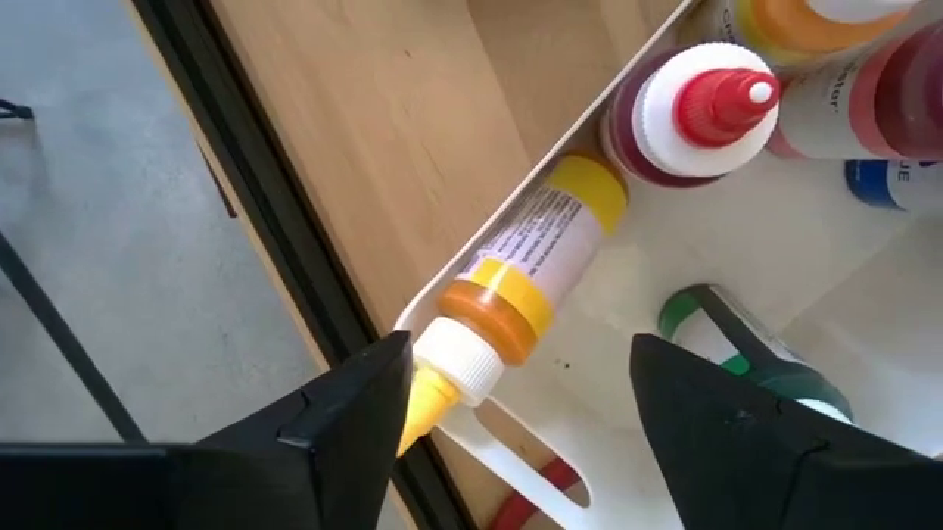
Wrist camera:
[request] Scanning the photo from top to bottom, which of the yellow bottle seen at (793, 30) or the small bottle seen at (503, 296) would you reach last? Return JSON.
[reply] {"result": "the small bottle"}
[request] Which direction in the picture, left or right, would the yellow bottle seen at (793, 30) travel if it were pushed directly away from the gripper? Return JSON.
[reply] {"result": "right"}
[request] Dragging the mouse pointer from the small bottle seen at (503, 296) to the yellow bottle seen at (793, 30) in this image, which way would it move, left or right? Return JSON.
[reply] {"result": "right"}
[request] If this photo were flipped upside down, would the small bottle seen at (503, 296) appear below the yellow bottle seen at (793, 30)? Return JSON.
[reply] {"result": "no"}
